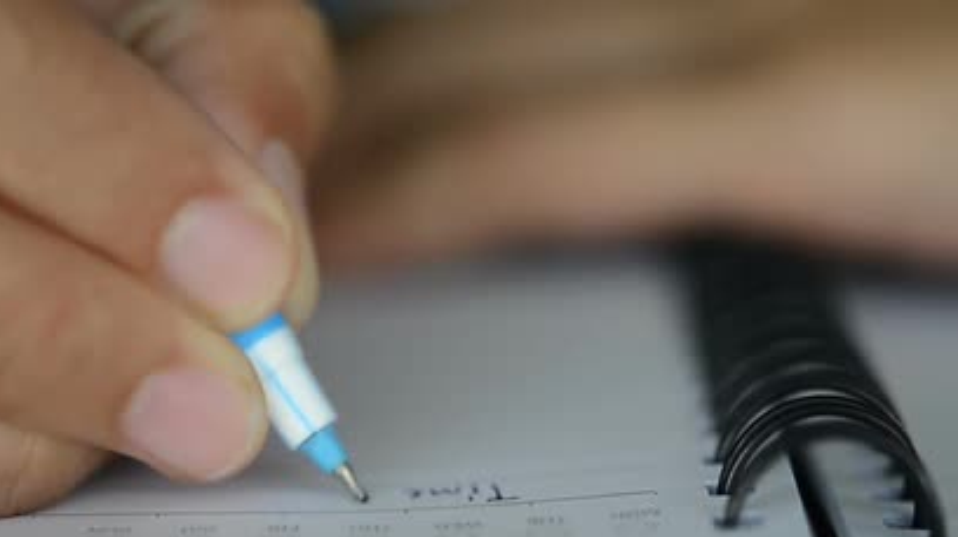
* **the pen at (297, 399) depth from viewpoint:** 23 cm.
* **line length the pen at (297, 399) to the black spiral binding at (790, 376):** 6 cm.
